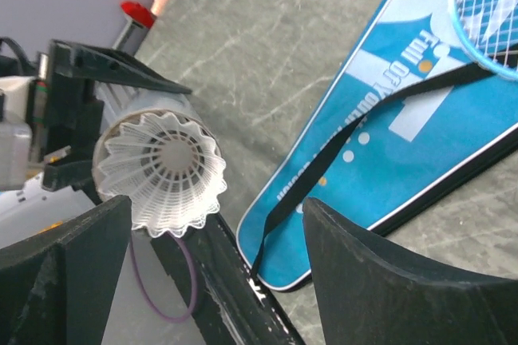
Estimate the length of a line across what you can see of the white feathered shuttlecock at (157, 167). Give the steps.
Physical span ≈ 6.4 cm
Opposite edges: (119, 127), (205, 217)
Apparent span = √((205 - 119)² + (217 - 127)²) = 124 px
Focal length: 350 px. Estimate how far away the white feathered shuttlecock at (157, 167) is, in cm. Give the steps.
Distance from the camera = focal length · physical span / apparent span = 350 · 6.4 / 124 = 18.1 cm
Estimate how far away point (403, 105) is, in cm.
33.4
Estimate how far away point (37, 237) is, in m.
0.096
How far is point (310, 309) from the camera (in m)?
0.381
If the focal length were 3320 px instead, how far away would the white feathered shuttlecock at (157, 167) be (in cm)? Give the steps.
Distance from the camera = focal length · physical span / apparent span = 3320 · 6.4 / 124 = 171.4 cm
